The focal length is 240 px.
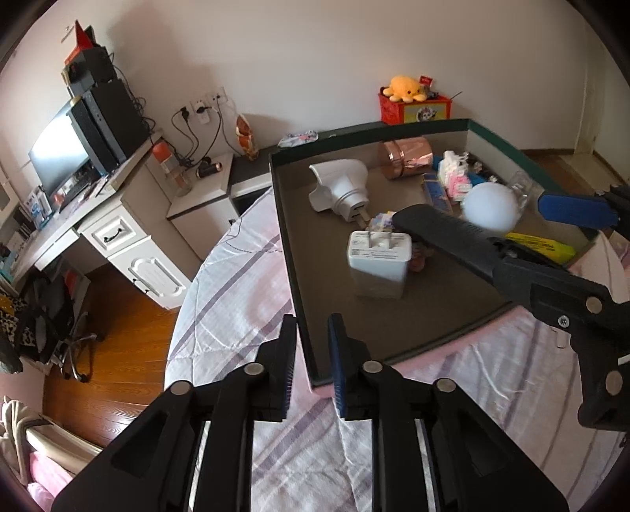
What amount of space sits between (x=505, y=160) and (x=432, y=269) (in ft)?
0.63

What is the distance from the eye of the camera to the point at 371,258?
0.482 feet

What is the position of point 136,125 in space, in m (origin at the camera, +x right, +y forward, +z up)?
(-0.763, 0.742, 0.591)

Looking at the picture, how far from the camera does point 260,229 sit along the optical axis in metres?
0.26

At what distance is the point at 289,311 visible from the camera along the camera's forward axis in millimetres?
188

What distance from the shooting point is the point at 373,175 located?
271 mm

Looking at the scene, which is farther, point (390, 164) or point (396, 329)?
point (390, 164)

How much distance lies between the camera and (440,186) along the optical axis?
0.22 m

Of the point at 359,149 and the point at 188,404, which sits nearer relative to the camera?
the point at 188,404

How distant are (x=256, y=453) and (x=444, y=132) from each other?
388 mm

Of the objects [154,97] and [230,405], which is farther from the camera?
[154,97]

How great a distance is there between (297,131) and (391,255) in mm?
1155

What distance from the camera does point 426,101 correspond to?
85.1 centimetres

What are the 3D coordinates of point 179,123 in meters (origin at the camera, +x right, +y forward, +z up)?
(-0.623, 0.911, 0.654)

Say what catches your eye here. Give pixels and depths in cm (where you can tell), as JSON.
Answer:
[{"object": "rose-gold can", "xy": [405, 157], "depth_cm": 22.9}, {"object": "yellow marker", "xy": [535, 245]}, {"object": "white charger", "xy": [377, 268], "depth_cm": 15.2}, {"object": "striped bedsheet", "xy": [236, 291], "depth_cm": 21.0}, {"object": "white desk", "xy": [110, 232], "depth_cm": 68.0}, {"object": "dark green box", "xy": [284, 220]}]

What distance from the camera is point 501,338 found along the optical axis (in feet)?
0.43

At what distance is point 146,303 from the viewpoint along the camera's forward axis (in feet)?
3.91

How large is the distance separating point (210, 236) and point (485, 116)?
6.040ft
